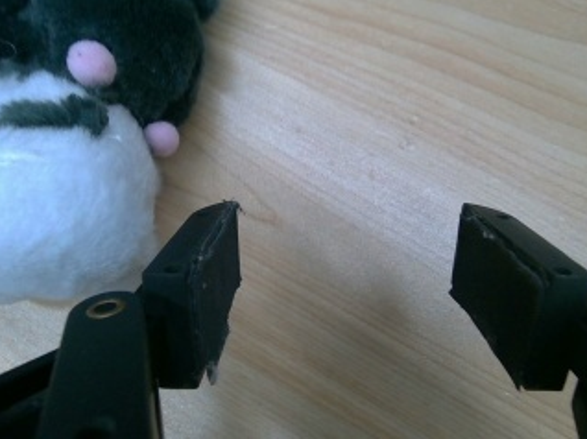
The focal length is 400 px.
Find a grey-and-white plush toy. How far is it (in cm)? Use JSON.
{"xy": [43, 181], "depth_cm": 7.8}
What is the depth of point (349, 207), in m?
0.132
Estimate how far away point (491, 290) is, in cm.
8.3
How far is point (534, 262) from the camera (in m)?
0.072
